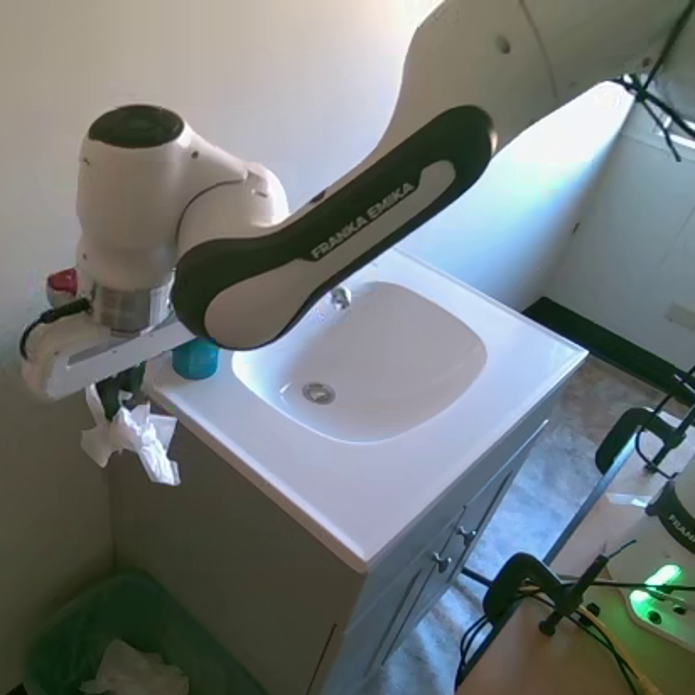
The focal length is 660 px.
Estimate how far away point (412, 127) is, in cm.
43.5
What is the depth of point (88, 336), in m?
0.595
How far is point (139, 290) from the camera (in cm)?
56.7
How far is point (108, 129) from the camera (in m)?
0.490
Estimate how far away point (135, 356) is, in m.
0.664
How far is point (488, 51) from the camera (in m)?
0.428
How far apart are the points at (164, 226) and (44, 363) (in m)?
0.165
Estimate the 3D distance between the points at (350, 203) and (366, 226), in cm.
2.2
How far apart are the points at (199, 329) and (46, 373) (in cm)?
17.8
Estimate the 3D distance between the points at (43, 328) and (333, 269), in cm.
26.1
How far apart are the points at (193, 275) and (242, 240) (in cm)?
4.3
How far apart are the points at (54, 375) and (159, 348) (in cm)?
12.0
